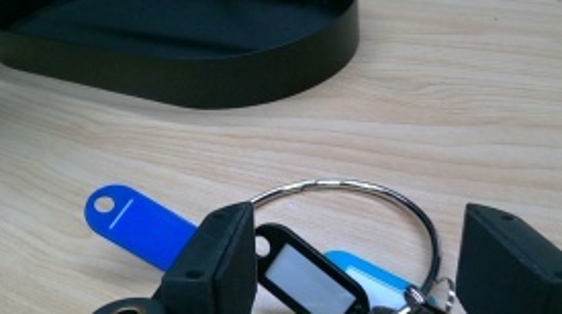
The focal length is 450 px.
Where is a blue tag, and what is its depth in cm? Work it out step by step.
Position in the image: (125, 217)
Edges: (123, 246), (150, 200)
Span in the image = √((150 − 123)² + (246 − 200)²) = 53 px
Real span ≈ 1.9 cm
Depth = focal length × real span / span in the image = 450 × 1.9 / 53 = 16.1 cm
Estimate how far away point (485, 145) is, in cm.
20.5
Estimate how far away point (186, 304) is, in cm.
7.2
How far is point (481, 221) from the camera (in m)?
0.094
